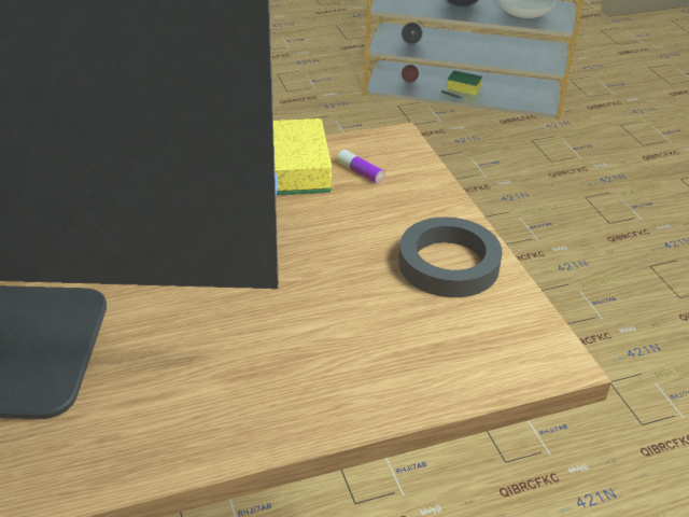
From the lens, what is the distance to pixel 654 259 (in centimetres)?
218.5

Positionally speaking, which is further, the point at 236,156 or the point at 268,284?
the point at 268,284

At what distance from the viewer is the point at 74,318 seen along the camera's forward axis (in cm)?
87.0

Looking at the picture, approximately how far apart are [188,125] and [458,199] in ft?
1.50

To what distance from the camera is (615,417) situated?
1783 millimetres

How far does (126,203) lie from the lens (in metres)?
0.73

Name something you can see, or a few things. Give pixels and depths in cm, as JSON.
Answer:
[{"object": "battery", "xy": [361, 166], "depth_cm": 108.4}, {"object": "sponge", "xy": [301, 157], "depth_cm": 105.2}]

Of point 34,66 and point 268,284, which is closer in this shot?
point 34,66

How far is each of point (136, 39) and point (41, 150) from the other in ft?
0.43

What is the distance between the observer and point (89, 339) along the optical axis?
847 millimetres

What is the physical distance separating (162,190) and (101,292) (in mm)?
239

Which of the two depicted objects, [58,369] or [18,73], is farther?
[58,369]

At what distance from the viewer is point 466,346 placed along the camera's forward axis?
2.842 ft

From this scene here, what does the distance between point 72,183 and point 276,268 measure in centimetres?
18.4

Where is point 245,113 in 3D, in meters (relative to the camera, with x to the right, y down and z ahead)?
(-0.075, -0.111, 0.674)

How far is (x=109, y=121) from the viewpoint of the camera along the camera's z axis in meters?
0.68

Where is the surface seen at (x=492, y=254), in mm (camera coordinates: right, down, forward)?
(158, -4, 941)

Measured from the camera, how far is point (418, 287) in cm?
93.0
